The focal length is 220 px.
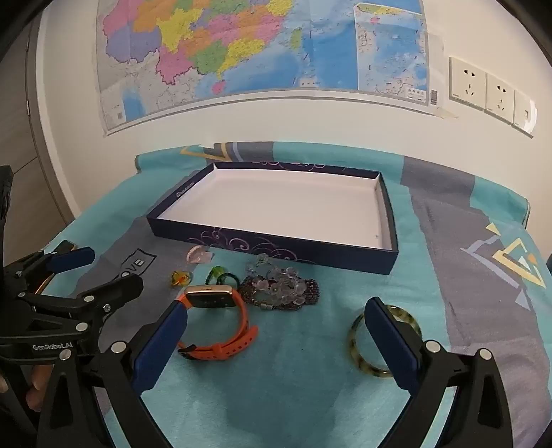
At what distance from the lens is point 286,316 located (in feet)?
0.54

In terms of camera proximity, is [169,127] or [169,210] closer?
[169,210]

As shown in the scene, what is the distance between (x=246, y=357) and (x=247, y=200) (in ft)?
0.73

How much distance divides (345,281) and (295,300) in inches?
2.07

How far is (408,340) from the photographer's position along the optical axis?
64 mm

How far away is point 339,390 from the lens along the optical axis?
11.1 centimetres

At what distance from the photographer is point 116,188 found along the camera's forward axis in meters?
0.45

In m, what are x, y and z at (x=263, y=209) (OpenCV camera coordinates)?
(-0.017, -0.019, 0.293)

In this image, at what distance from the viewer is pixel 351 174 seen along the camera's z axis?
32.6cm

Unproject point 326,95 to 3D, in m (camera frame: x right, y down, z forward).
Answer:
(0.092, -0.236, 0.343)

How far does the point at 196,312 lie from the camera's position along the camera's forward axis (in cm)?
17.2

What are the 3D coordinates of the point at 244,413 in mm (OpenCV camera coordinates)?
(-21, 123, 102)

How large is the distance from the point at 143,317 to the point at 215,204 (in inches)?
7.62

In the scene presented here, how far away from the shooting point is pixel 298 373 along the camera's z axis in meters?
0.12

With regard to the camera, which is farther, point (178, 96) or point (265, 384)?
point (178, 96)

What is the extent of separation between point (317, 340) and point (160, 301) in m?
0.15

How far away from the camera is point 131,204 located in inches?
14.15

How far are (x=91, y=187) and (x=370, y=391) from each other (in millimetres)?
1206

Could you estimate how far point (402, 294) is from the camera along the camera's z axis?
16.8 cm

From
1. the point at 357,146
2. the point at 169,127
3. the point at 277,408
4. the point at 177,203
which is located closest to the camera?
the point at 277,408

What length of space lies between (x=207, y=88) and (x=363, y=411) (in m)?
0.56

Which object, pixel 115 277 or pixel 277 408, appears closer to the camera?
pixel 277 408

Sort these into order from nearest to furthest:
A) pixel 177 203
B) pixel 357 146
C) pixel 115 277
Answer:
1. pixel 115 277
2. pixel 177 203
3. pixel 357 146
